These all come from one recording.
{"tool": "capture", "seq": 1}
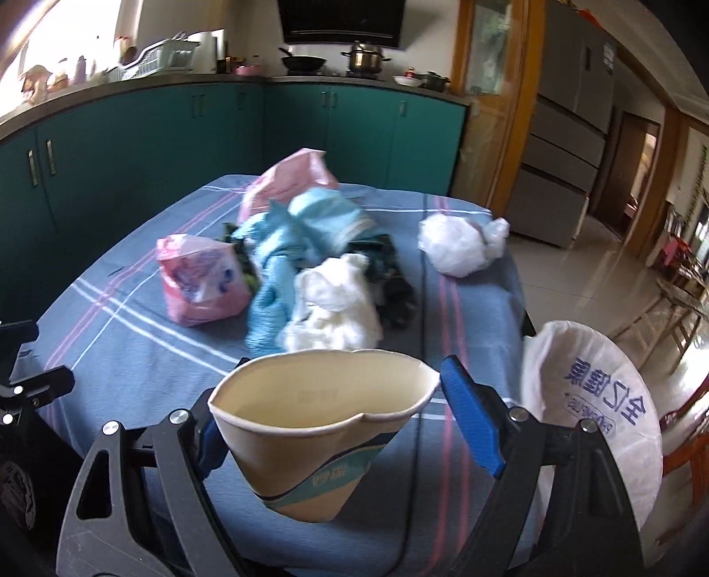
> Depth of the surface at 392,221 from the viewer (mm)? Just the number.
380
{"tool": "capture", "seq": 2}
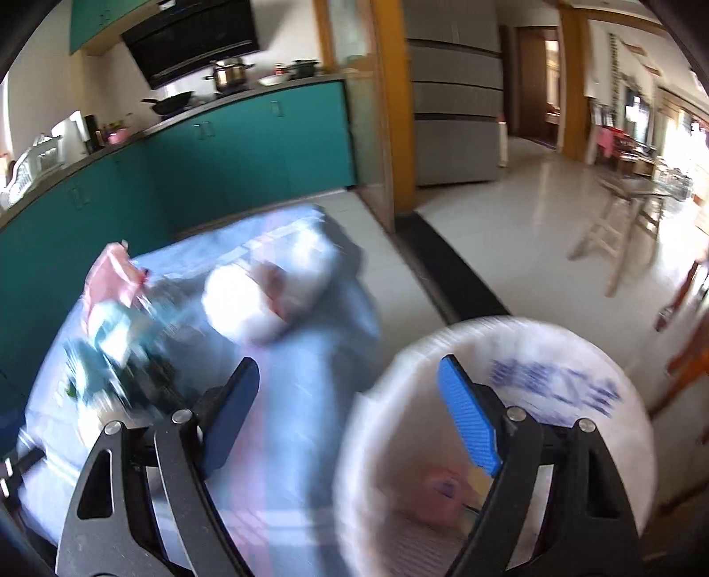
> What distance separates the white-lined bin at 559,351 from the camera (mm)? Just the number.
208
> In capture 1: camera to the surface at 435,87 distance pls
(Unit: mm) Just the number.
1376
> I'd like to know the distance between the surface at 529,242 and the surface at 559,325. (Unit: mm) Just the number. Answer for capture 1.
1735
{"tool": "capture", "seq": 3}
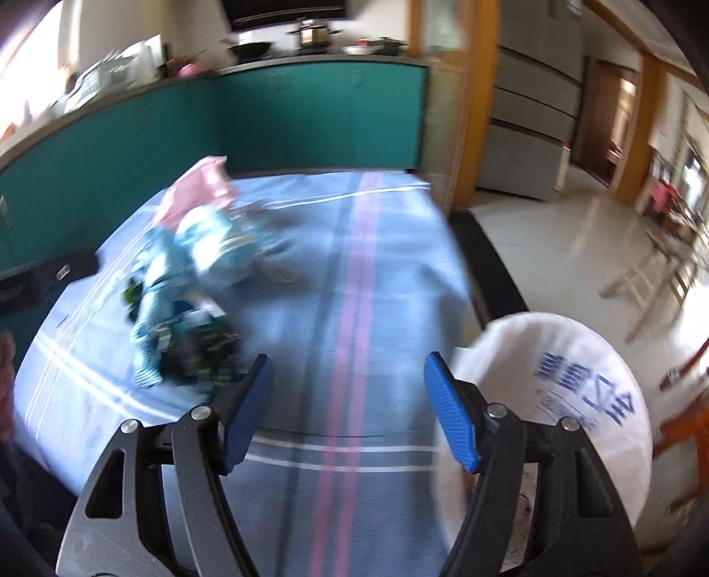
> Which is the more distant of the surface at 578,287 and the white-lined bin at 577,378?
surface at 578,287
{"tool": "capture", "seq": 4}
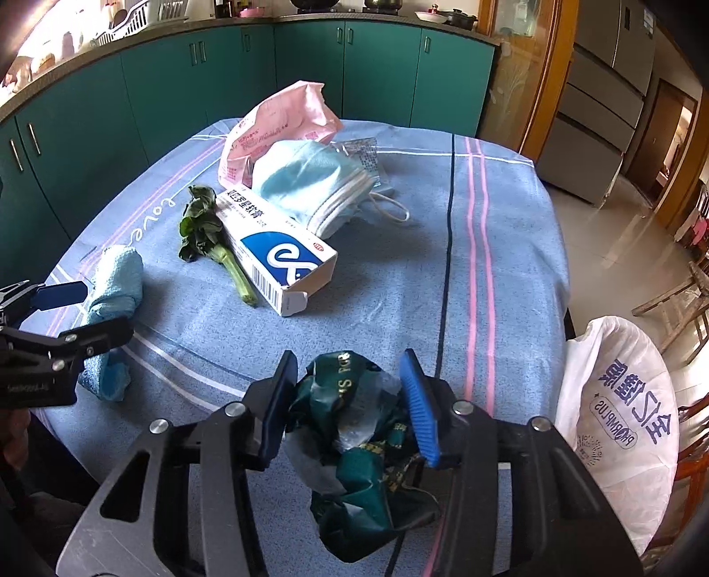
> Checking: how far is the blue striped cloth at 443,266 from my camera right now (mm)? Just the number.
196
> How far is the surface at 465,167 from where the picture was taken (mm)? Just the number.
268
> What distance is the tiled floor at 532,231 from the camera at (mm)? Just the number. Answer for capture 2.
1197
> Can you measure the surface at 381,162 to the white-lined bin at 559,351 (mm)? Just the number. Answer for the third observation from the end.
1114
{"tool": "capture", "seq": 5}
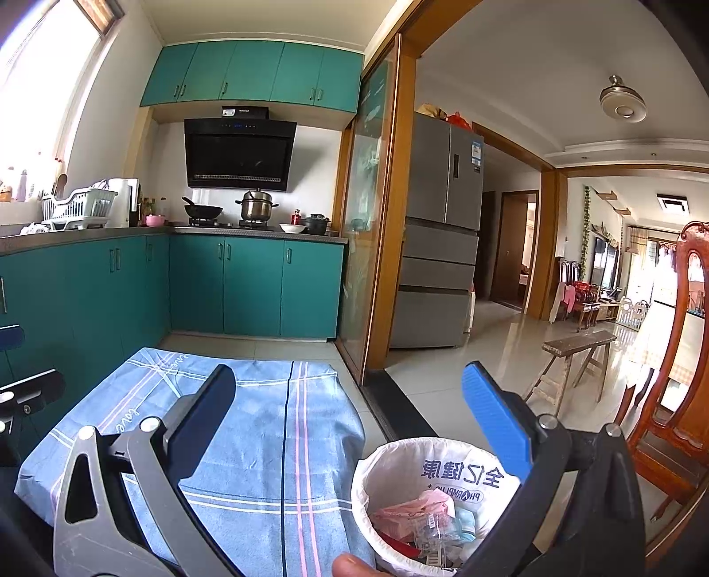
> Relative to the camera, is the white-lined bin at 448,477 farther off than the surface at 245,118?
No.
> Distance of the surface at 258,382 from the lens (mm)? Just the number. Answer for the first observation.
89
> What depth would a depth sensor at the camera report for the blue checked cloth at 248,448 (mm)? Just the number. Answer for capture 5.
345
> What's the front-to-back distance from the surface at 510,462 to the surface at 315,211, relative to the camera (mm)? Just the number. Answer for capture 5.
2255
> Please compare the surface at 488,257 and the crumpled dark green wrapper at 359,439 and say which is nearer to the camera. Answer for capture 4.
crumpled dark green wrapper at 359,439
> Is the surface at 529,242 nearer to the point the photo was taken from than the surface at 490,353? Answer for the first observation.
No.
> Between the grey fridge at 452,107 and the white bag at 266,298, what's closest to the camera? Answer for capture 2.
white bag
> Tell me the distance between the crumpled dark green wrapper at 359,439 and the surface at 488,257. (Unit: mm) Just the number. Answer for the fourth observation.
182
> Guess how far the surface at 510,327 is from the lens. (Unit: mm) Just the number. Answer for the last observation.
2955
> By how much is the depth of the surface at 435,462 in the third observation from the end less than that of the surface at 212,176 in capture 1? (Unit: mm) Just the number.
982
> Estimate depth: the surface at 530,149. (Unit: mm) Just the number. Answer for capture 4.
960
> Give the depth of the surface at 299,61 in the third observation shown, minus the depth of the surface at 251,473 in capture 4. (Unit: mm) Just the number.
1036
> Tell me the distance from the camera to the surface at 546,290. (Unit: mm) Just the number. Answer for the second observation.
880
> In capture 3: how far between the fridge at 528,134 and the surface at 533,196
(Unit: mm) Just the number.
494
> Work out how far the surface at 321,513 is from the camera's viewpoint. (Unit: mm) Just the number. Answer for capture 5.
249
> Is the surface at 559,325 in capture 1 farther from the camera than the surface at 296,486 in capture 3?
Yes.
